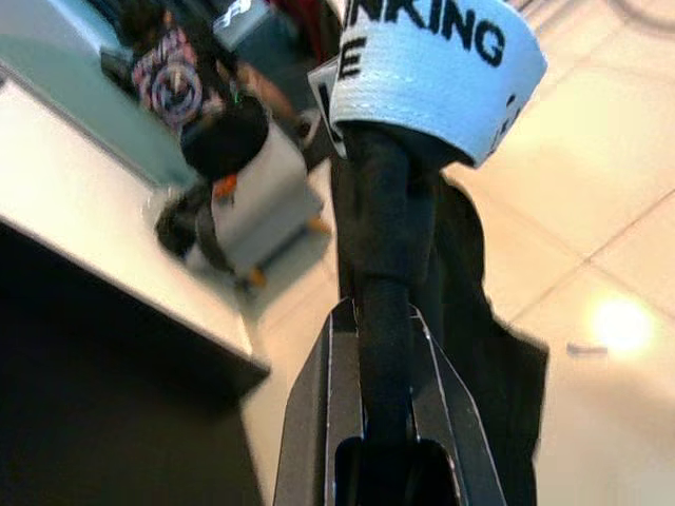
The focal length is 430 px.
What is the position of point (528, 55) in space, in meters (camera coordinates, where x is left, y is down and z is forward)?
(-0.046, -0.048, 0.106)

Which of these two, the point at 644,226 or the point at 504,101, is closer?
the point at 504,101

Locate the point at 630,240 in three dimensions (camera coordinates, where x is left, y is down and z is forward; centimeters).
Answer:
(-68.8, -2.2, 102.0)

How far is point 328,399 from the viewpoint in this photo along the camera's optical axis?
0.230 feet

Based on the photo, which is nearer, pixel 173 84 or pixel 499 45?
pixel 499 45

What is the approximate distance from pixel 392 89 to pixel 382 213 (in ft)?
0.099

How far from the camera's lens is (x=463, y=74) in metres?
0.098

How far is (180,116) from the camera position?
140.9cm

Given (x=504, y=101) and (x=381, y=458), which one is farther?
(x=504, y=101)

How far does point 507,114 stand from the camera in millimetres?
107

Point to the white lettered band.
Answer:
(427, 63)

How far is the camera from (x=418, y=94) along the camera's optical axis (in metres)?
0.095

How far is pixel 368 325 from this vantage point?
0.250 ft

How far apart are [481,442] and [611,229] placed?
118.9 centimetres

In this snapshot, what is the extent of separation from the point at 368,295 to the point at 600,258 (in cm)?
113.5

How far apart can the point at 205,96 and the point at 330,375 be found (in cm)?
151.3

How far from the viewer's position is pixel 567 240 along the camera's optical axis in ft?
3.606

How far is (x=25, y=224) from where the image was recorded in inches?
36.90
